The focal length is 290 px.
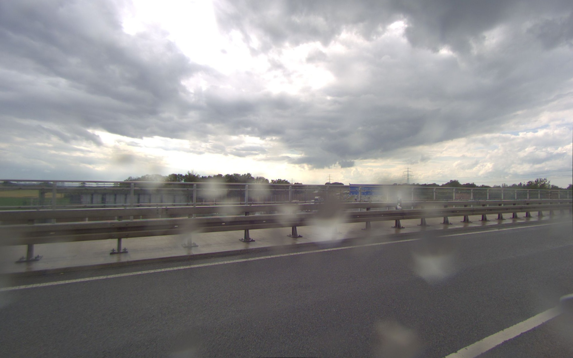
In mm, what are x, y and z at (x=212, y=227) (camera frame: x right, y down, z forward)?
(-1645, 960, 6300)

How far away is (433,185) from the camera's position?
1595 centimetres

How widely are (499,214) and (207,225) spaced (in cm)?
1311

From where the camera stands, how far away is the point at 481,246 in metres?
6.93

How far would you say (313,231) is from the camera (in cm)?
805

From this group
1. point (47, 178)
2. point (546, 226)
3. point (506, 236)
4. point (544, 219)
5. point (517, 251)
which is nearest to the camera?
point (517, 251)

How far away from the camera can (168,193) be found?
34.9 meters

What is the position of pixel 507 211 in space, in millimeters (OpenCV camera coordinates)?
(10236, 1374, 13720)

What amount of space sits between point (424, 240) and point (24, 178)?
10.3m

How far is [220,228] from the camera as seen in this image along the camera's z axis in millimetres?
6406

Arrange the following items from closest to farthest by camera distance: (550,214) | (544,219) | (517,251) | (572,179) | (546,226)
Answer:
(517,251) < (546,226) < (544,219) < (550,214) < (572,179)

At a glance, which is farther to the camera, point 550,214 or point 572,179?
point 572,179

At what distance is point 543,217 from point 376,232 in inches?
421

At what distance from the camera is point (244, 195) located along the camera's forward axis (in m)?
10.4

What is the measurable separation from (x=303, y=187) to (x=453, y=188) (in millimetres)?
10248

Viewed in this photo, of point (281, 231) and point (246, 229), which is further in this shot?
point (281, 231)

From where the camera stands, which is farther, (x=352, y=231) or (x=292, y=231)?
(x=352, y=231)

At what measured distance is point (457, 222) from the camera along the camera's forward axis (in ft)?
35.3

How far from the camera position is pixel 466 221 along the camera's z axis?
36.4 feet

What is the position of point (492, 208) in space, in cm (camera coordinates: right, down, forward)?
(854, 111, 1233)

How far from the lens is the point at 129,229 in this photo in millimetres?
5557

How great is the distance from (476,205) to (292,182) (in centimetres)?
737

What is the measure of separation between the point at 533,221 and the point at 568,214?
17.5ft
